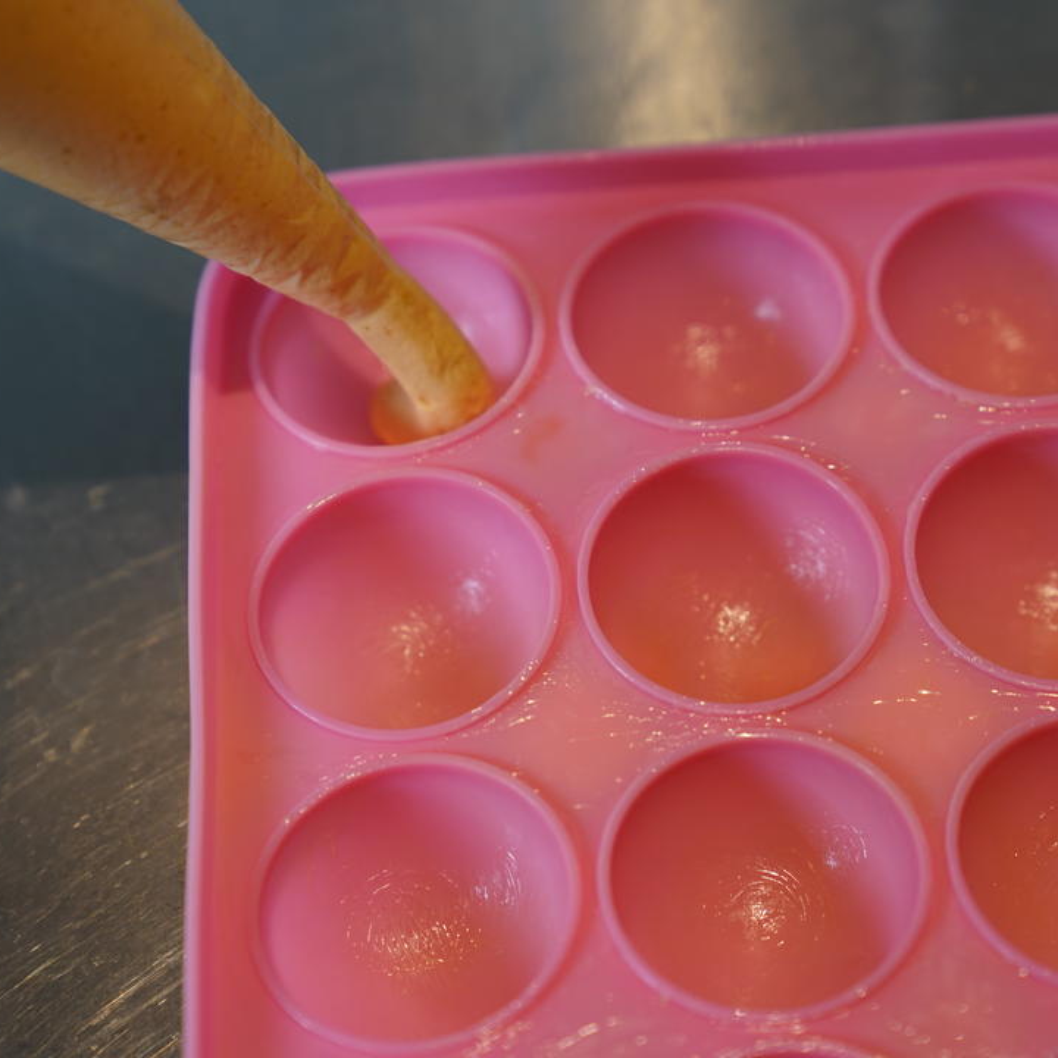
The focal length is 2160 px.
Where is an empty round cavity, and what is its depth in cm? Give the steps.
Pixel: (763, 877)
Opposite edges: (601, 880), (925, 872)
Size in the image = sqrt((925 - 601)**2 + (880 - 872)**2) = 324 px
Actual size ~ 4.0 cm
Distance from the camera = focal length * actual size / size in the image = 2160 * 4.0 / 324 = 26.7 cm
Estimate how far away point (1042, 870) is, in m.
0.269
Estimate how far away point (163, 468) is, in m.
0.303
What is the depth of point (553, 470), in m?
0.275
